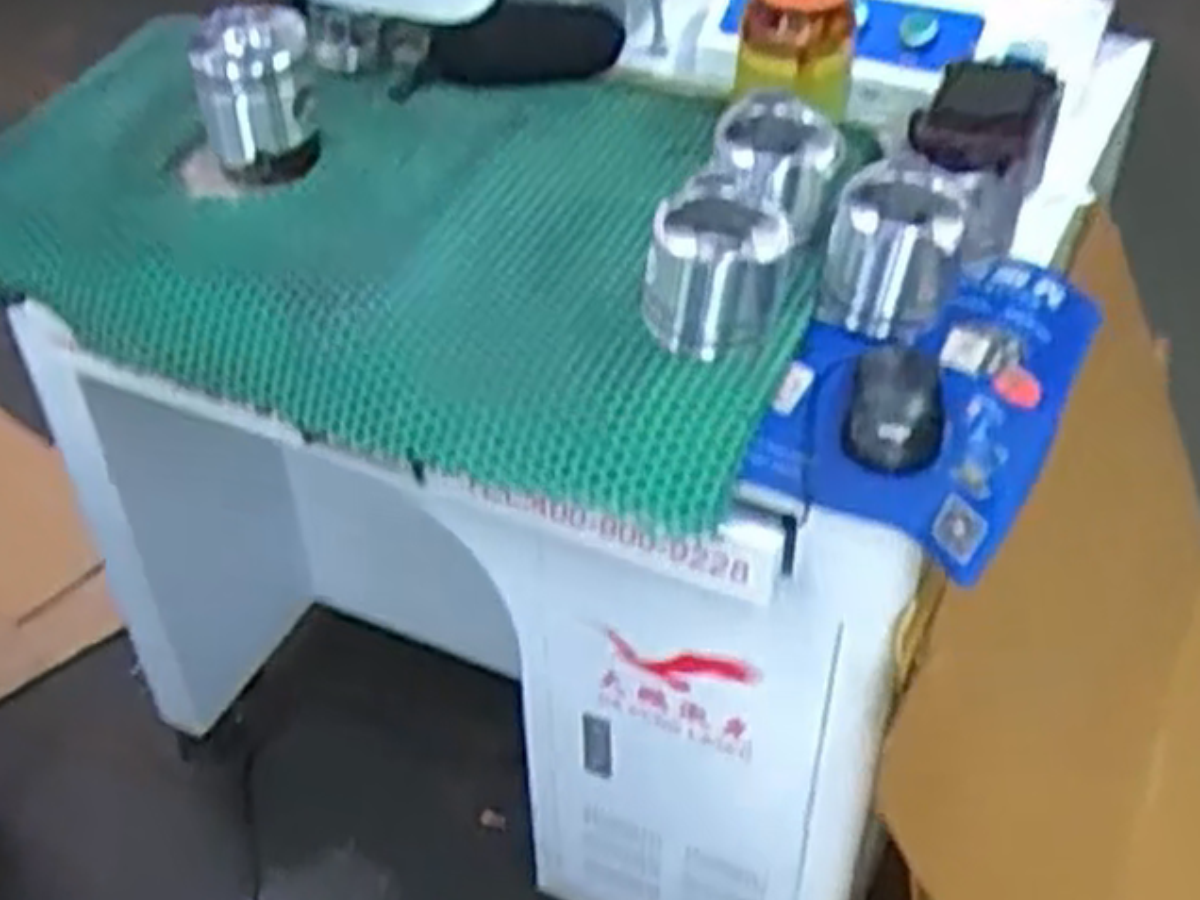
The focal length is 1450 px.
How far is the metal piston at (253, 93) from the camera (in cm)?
115.4
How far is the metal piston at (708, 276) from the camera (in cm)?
99.7
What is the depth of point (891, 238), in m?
0.98
